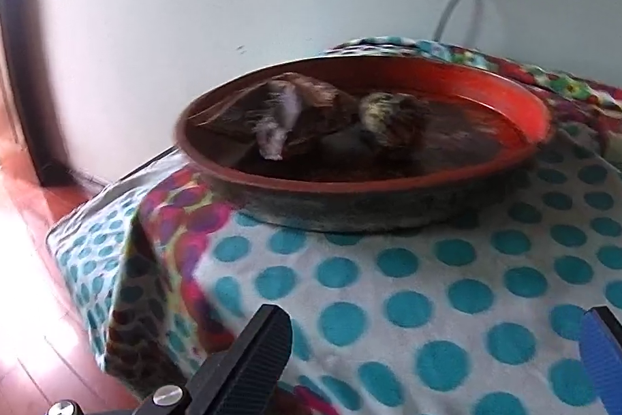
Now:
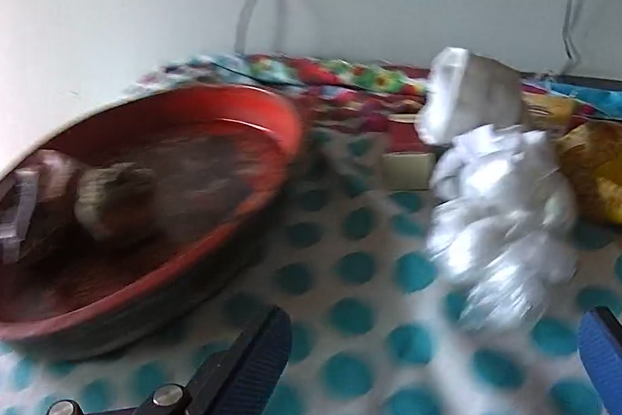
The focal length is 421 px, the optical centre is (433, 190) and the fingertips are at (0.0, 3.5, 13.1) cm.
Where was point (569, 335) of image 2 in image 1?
out of view
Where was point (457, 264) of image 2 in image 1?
out of view
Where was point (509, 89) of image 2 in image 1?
out of view
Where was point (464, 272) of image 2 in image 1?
out of view
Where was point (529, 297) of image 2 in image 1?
out of view
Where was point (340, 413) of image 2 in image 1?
[617, 277]
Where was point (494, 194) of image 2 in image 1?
out of view
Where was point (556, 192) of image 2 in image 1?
out of view
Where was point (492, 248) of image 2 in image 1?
out of view
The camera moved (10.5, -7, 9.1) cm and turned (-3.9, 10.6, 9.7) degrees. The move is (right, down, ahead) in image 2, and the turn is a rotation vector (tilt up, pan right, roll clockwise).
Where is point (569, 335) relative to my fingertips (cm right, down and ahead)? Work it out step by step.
In image 1: out of view, so can't triangulate
Depth ~ 18.1 cm
Right of the camera ~ 6.4 cm
Down from the camera ~ 6.8 cm
From the fingertips = (right, down, depth) - fingertips = (6.4, 6.8, 18.1) - (0.0, 3.5, 13.1) = (6.4, 3.3, 5.0) cm
Between the fingers? no
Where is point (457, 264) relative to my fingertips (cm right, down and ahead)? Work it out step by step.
In image 1: out of view, so can't triangulate
Depth ~ 18.8 cm
Right of the camera = (x - centre x) * depth / focal length = (457 - 433) * 18.8 / 421 = 1.1 cm
Down from the camera = (y - centre y) * depth / focal length = (264 - 190) * 18.8 / 421 = 3.3 cm
From the fingertips = (right, down, depth) - fingertips = (1.1, 3.3, 18.8) - (0.0, 3.5, 13.1) = (1.1, -0.2, 5.7) cm
Between the fingers? no
